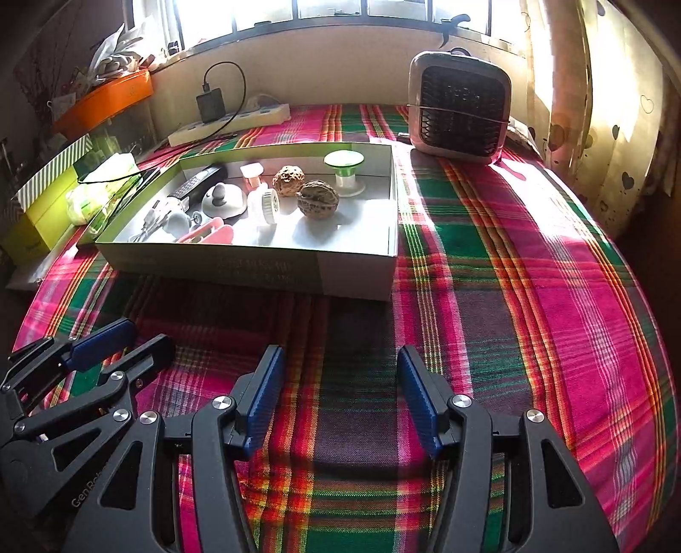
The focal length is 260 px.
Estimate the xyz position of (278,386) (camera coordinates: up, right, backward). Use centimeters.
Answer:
(-4.4, -2.6, -10.6)

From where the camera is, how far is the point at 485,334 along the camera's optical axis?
130mm

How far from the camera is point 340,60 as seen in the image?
0.39 meters

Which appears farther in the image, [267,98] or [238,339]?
[267,98]

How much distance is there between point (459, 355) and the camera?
124 millimetres

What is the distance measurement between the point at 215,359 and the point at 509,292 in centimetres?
18.5

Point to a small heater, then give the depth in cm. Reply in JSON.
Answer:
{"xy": [460, 114], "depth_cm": 21.6}

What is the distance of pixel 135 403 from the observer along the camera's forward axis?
7.7 centimetres

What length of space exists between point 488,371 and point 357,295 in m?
0.08

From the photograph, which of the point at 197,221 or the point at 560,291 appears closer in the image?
the point at 560,291

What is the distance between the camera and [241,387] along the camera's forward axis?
8.5cm

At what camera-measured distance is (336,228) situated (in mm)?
188

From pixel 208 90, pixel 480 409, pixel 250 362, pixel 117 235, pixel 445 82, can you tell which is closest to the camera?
pixel 480 409

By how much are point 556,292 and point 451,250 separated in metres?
0.09

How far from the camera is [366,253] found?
12.0cm

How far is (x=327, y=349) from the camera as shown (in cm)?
13.2

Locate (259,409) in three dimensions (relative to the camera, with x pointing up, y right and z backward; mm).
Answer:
(-42, -27, -78)

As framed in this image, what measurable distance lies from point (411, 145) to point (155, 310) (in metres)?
0.33
